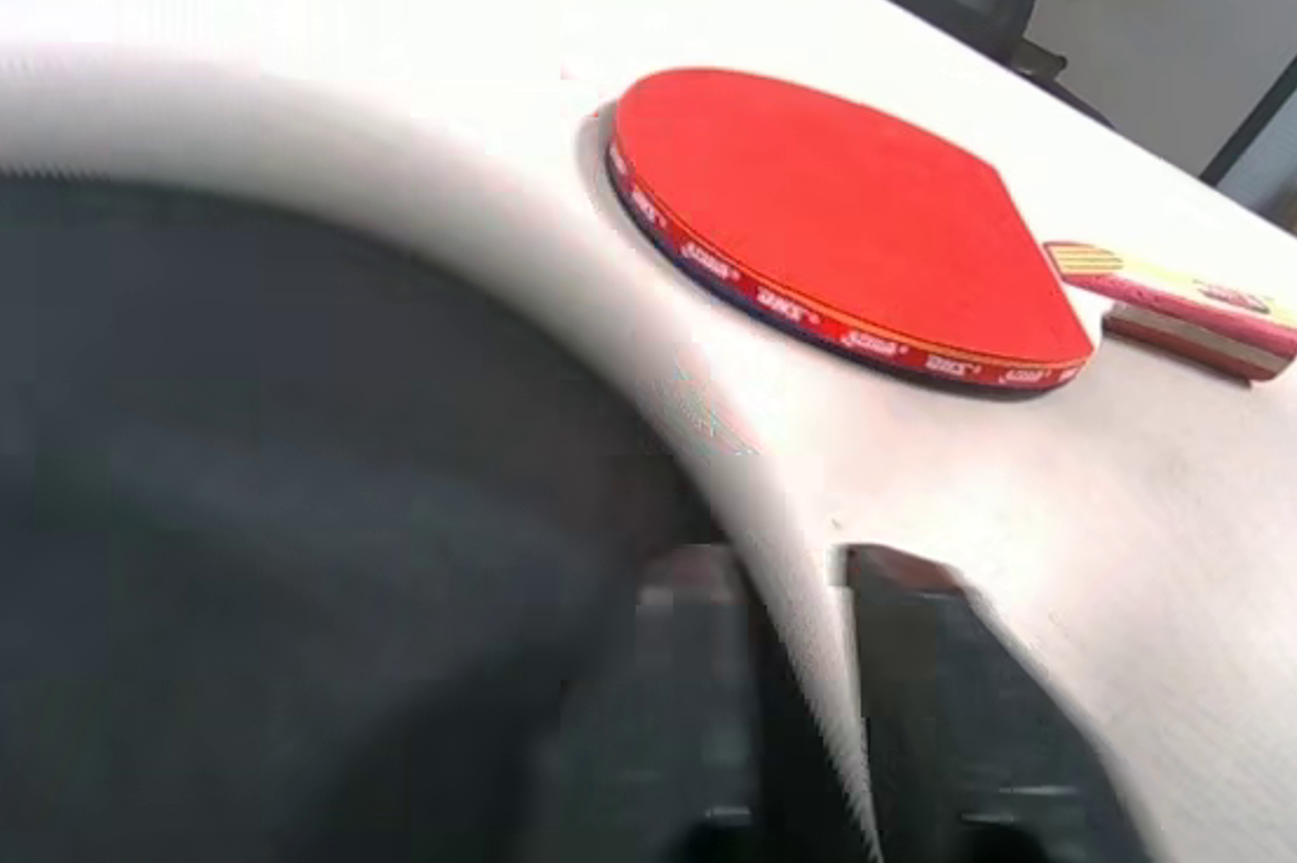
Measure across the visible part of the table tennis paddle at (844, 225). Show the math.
True span ≈ 17.3 cm
Edge pixels: (608, 137), (1073, 311)
Span in pixels = √((1073 − 608)² + (311 − 137)²) = 496 px
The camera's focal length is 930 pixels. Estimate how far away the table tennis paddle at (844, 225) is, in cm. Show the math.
Depth = focal length × true span ÷ span in pixels = 930 × 17.3 ÷ 496 = 32.4 cm
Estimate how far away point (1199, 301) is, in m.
0.356
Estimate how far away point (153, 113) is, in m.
0.244
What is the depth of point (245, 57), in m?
0.278
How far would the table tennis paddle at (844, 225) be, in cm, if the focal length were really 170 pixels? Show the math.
Depth = focal length × true span ÷ span in pixels = 170 × 17.3 ÷ 496 = 5.9 cm
